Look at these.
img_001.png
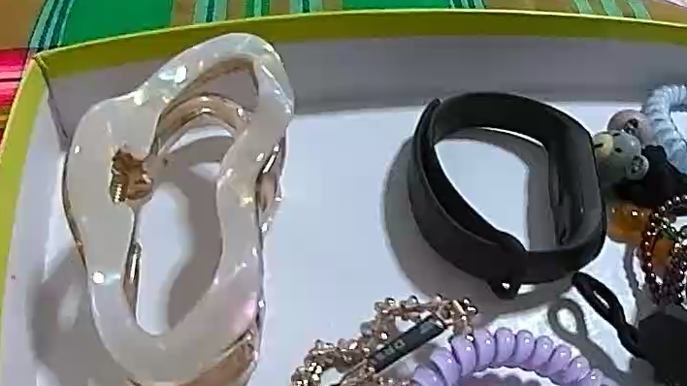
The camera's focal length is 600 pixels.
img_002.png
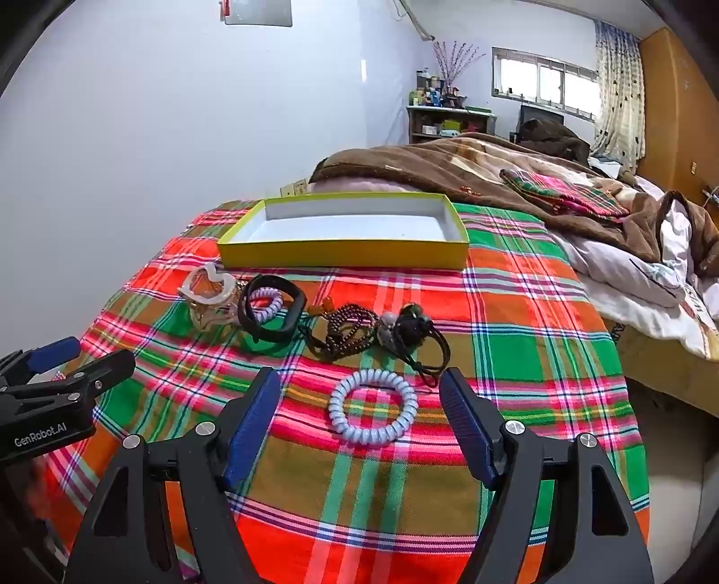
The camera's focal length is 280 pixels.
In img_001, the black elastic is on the right.
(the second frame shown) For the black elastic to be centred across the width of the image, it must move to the right.
